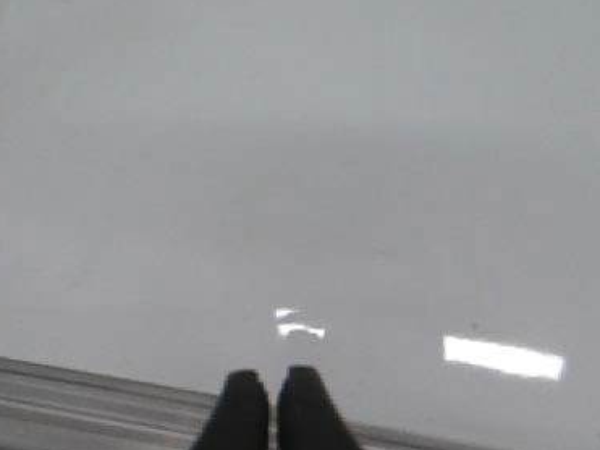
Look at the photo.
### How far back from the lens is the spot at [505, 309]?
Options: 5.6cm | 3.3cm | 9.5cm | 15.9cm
15.9cm

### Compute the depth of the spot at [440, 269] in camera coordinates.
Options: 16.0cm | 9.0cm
16.0cm

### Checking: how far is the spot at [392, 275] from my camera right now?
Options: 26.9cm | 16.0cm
16.0cm

